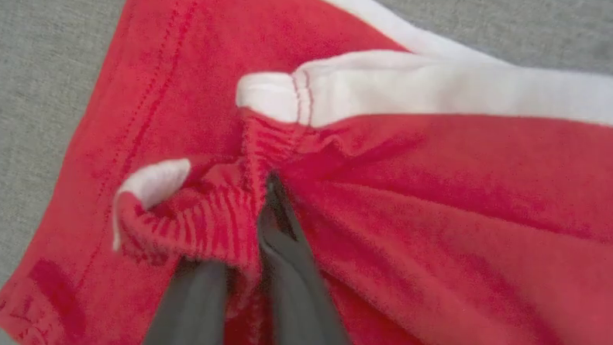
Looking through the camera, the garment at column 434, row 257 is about 11.9 cm away.
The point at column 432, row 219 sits 11.9 cm from the camera.
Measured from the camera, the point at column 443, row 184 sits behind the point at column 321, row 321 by 5.5 cm.
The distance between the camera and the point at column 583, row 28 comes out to 12.2 cm.
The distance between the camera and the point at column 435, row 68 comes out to 11.6 cm.
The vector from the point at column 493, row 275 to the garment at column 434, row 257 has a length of 1.6 cm.
